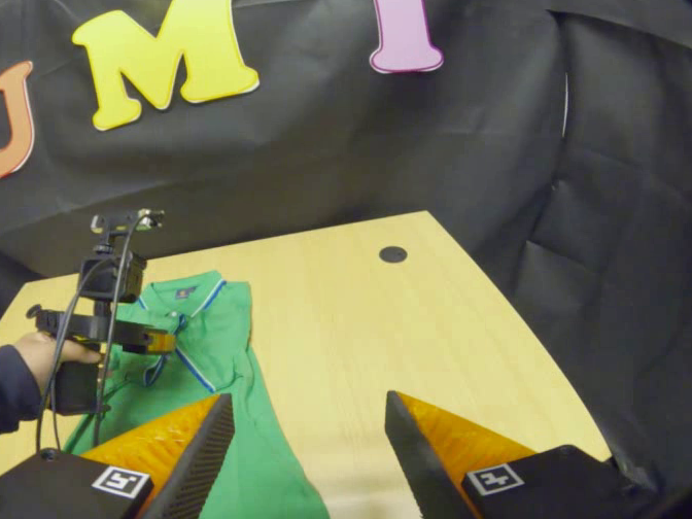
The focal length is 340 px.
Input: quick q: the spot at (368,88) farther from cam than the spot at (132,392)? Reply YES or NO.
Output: YES
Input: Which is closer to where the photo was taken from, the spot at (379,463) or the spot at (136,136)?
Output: the spot at (379,463)
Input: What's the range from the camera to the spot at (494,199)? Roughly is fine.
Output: about 78 centimeters
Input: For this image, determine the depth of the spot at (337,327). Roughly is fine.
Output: about 50 centimeters
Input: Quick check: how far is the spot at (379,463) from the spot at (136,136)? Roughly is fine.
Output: about 74 centimeters
